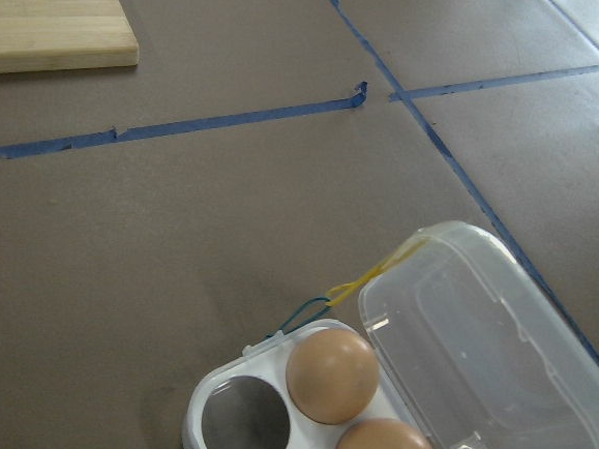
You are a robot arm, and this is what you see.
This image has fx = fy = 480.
**Question:** I'm about to grab the egg seen at [333, 365]. How wide is it?
[A] 29 millimeters [B] 69 millimeters [C] 45 millimeters
**Answer:** C

